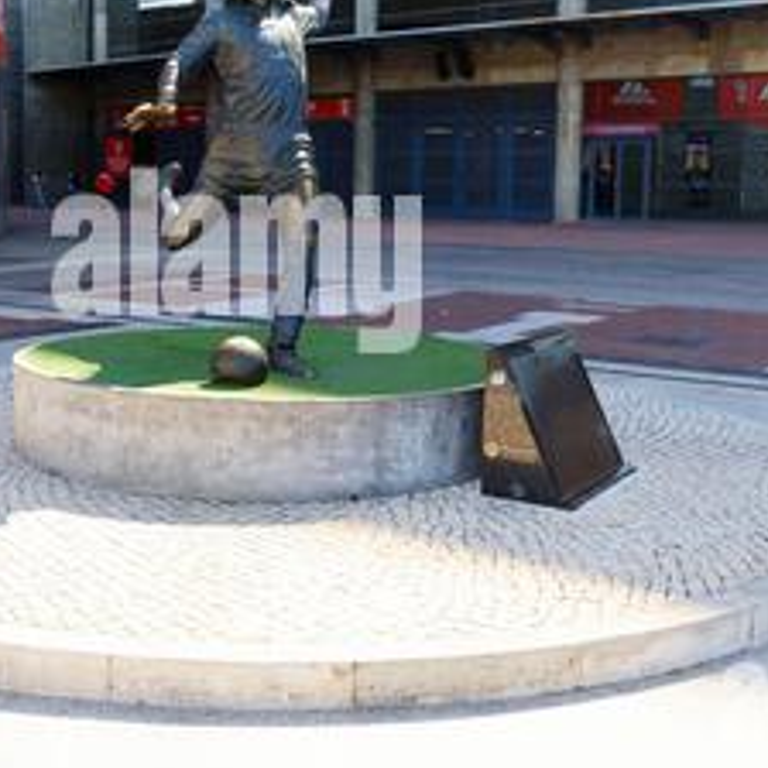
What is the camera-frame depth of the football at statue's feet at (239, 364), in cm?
641.0
